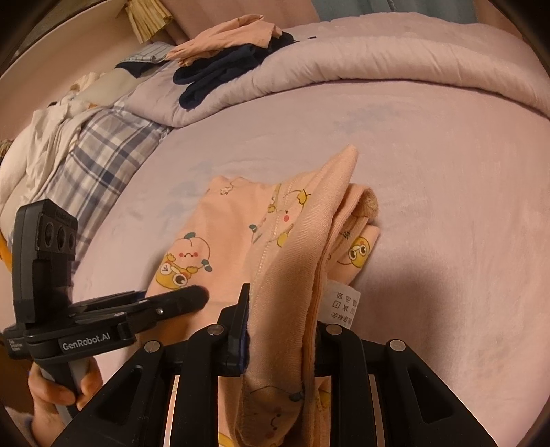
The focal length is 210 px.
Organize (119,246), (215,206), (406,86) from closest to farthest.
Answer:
1. (215,206)
2. (406,86)
3. (119,246)

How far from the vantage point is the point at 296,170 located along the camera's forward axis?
0.670 feet

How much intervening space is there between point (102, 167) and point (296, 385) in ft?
2.124

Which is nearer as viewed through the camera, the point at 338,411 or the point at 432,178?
the point at 338,411

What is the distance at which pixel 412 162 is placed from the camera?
0.154m

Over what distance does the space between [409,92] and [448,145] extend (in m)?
0.143

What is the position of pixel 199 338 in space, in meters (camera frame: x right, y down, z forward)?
(-0.029, 0.039, 0.068)

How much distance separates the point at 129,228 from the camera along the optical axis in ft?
1.026

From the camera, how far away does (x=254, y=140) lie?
0.932ft

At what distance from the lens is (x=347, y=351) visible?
0.208 feet

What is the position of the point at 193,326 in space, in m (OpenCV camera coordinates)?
(-0.058, 0.064, 0.128)

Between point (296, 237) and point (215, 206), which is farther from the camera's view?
point (215, 206)

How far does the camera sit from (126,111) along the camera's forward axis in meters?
0.484

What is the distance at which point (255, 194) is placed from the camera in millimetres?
174

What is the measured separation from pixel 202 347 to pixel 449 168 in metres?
0.215

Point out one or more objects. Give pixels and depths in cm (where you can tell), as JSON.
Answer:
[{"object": "plaid pillow", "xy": [103, 155], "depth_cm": 41.3}, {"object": "white care label", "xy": [344, 304], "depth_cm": 10.4}, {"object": "rolled quilt", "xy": [378, 58]}]

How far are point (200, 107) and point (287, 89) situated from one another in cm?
23.8

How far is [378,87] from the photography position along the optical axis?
0.248m
